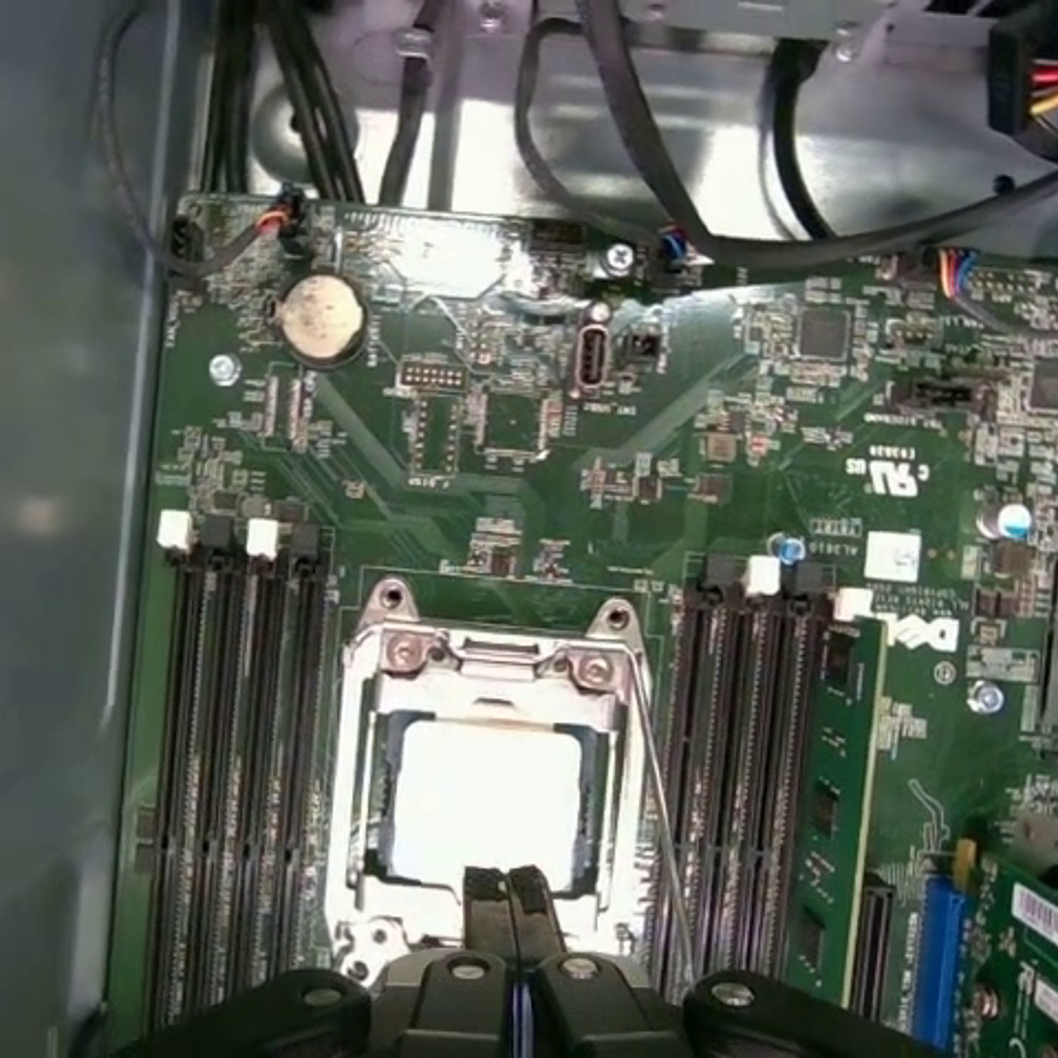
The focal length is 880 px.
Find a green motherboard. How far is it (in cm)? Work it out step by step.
Position in the image: (536, 446)
Opposite edges: (139, 623), (1052, 623)
Apparent span = 1052 - 139 = 913 px
Real span ≈ 22.6 cm
Depth = focal length × real span / apparent span = 880 × 22.6 / 913 = 21.8 cm
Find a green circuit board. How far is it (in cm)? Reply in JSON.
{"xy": [832, 408], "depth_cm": 21.4}
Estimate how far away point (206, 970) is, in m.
0.215
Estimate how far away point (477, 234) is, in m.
0.214
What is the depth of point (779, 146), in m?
0.221
